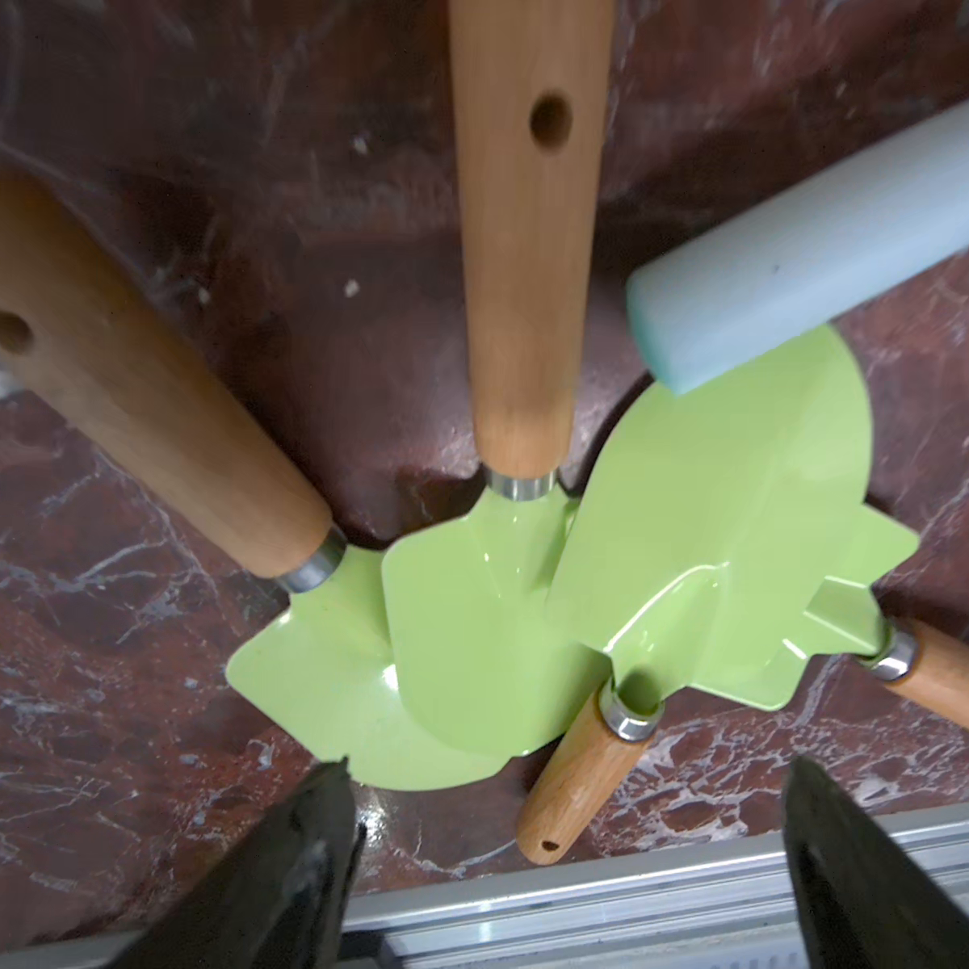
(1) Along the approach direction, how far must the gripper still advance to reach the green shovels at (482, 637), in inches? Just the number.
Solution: 2.4
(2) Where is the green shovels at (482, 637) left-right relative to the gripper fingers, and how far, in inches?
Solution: left by 1.0
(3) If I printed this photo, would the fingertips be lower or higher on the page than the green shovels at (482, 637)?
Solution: lower
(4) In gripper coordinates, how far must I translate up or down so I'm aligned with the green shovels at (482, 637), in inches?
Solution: down by 0.9
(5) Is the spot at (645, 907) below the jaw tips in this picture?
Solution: yes
